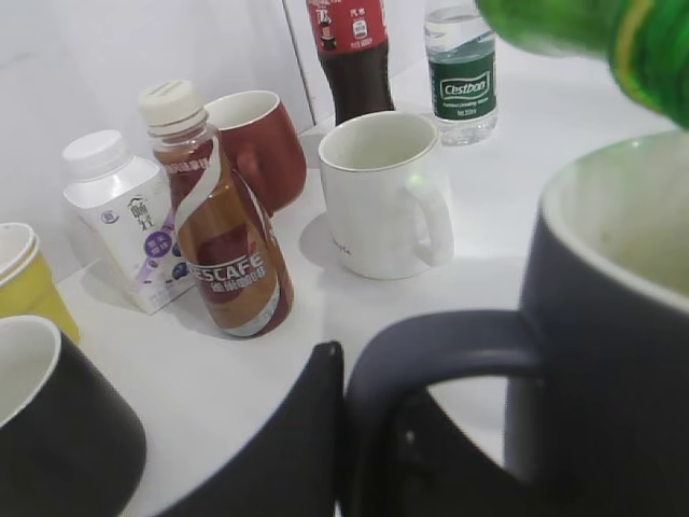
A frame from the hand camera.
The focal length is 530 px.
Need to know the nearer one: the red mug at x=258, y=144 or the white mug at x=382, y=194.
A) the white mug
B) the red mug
A
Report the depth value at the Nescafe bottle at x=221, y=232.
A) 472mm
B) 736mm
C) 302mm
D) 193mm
C
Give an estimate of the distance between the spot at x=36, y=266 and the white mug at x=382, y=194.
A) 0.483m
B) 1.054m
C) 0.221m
C
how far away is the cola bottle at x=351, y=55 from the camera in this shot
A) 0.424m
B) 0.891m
A
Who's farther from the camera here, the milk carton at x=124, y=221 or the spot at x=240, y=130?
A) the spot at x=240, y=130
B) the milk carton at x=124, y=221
A
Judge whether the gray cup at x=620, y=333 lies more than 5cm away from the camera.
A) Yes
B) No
A
